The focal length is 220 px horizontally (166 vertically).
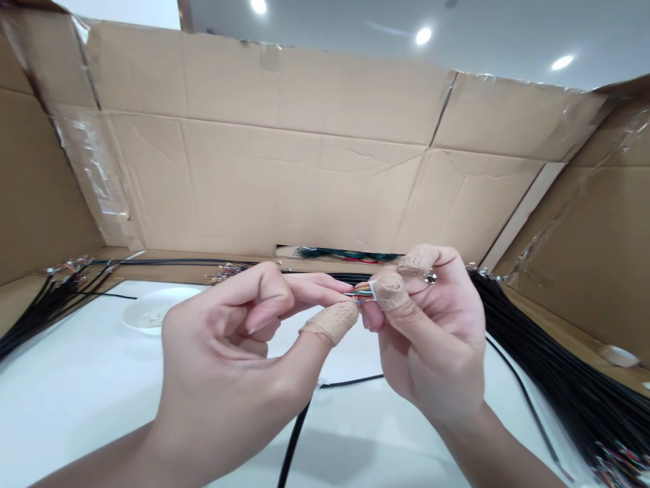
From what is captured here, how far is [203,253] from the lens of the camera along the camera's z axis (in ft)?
2.174

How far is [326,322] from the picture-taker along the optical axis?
102mm

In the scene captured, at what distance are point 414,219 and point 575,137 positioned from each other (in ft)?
1.436

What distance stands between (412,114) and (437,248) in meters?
0.526

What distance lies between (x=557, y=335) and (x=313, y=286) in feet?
2.177

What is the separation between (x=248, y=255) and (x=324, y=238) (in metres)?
0.246

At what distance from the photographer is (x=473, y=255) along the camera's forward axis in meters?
0.708

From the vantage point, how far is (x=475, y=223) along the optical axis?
638 millimetres

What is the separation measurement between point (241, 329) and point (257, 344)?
0.051 feet

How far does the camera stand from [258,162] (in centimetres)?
52.8

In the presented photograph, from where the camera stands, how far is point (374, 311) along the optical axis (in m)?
0.118

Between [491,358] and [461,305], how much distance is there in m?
0.420

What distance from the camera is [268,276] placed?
3.86 inches

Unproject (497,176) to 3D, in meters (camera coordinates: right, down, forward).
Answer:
(0.453, -0.234, 0.563)

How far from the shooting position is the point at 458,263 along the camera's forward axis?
131 mm

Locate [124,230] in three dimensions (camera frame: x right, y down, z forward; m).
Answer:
(-0.545, -0.050, 0.599)

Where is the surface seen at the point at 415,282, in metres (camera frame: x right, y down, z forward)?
(0.054, 0.031, 0.131)

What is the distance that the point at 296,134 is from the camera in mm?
492
